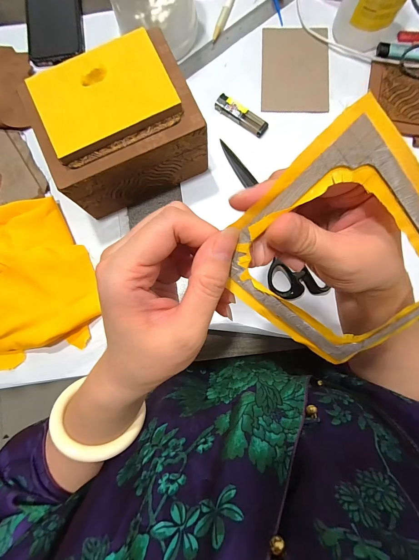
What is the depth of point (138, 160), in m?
0.28
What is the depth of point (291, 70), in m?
0.40
